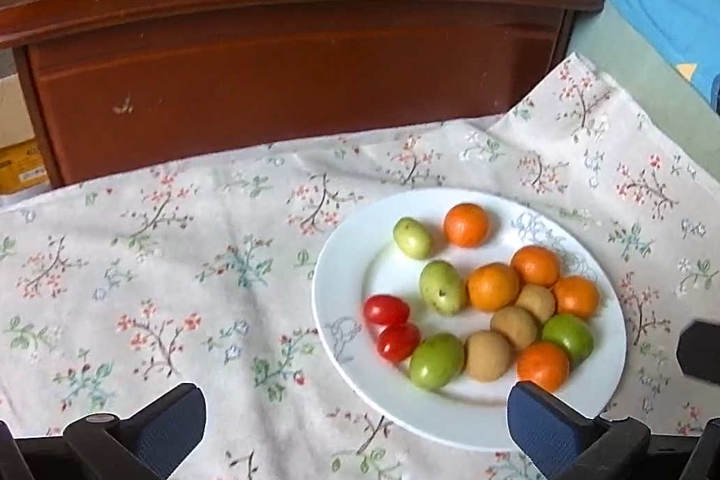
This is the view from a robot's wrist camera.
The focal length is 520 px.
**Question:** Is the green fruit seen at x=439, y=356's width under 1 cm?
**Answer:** Nope.

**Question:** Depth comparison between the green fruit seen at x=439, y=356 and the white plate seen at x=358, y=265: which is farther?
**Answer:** white plate

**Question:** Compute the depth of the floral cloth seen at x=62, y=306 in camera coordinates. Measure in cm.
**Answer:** 30.1

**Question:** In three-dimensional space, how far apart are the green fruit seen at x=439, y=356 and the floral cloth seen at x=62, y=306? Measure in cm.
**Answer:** 24.1

